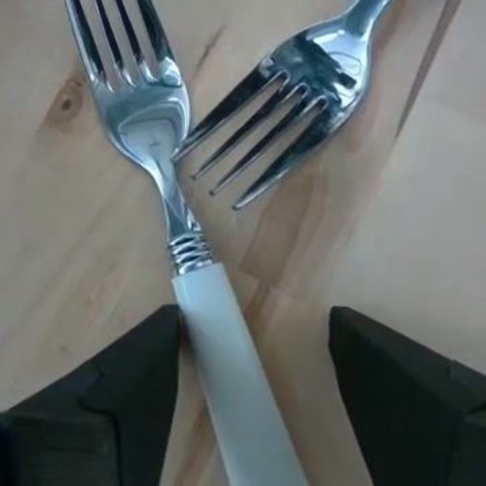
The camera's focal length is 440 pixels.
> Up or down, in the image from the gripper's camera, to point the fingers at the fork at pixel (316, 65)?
up
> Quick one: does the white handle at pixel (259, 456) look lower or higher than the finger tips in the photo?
lower
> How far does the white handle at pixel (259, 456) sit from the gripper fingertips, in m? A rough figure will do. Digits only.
0.03
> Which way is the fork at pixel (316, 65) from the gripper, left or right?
right
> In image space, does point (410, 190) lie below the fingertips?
no
